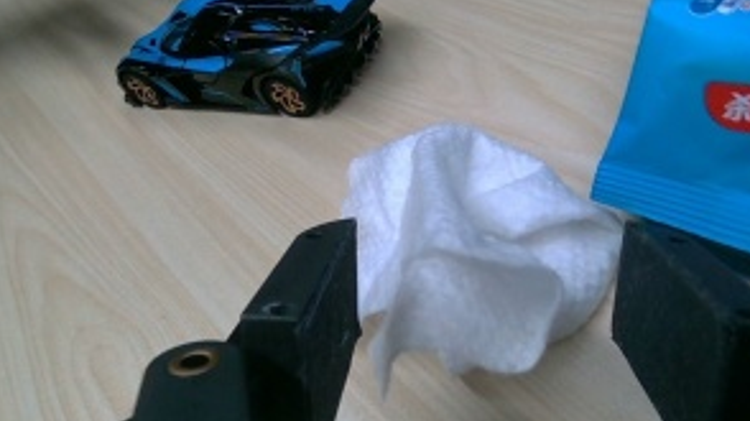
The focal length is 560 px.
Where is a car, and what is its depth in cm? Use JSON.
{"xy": [264, 52], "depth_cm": 23.4}
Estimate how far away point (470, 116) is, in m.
0.216
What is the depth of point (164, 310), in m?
0.192
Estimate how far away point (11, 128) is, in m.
0.303
